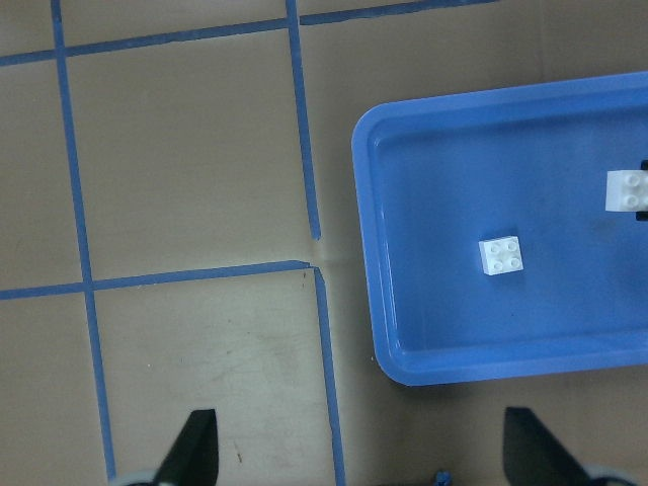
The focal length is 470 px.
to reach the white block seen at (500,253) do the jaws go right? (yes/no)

yes

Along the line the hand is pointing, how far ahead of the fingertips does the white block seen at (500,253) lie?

approximately 282 millimetres

